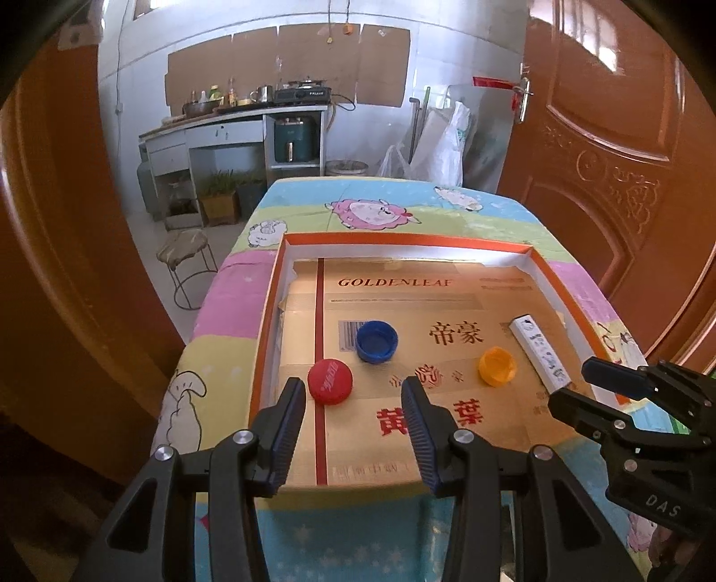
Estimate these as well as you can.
Prompt: which direction does the small stool near <189, 250> need to be dragged to reach the blue cap near <377, 341>, right or left?
(A) right
(B) left
Response: A

Prompt: Getting the colourful cartoon cloth near <385, 214> to the small stool near <189, 250> means moving it which way on screen, right or left?
(A) left
(B) right
Response: A

Prompt: When the small stool near <189, 250> is moved to the orange cap near <496, 365>, is the motion up or down in the image?
(A) down
(B) up
Response: A

